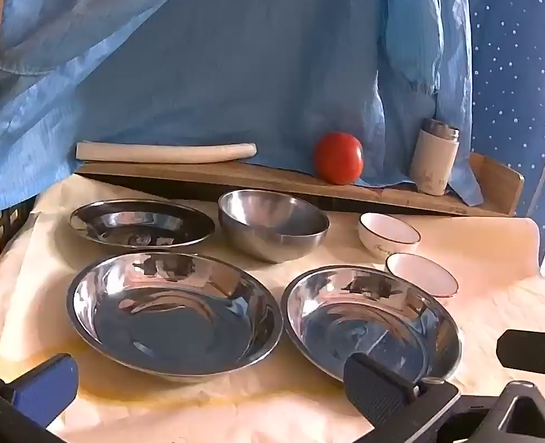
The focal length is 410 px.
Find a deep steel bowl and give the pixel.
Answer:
(274, 223)

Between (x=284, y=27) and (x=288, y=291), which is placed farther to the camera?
(x=284, y=27)

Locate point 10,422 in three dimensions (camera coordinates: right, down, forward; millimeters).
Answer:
(-51, 39, 63)

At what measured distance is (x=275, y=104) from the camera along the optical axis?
1.839 feet

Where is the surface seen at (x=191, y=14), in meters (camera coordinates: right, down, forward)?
(-0.093, -0.262, 0.467)

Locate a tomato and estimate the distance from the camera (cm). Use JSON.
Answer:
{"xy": [339, 158], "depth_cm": 53.9}

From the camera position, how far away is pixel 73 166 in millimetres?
441

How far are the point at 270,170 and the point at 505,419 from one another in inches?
19.56

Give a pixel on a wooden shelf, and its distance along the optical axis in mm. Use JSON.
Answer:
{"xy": [289, 187], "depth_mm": 532}

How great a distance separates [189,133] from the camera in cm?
53.5

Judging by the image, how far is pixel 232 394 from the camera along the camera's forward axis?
26.1 centimetres

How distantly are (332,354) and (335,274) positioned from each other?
101 millimetres

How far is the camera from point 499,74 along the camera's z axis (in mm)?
638

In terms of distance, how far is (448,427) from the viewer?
0.078m

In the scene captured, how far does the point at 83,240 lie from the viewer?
1.321ft

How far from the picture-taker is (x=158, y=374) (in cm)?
24.0

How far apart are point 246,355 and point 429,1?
0.449 meters

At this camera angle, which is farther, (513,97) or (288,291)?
(513,97)

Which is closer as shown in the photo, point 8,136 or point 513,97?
point 8,136

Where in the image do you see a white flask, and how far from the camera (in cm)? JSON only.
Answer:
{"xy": [435, 160], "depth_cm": 60.5}

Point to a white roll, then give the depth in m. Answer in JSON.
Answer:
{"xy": [165, 152], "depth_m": 0.486}

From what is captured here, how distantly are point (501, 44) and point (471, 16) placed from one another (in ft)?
0.282
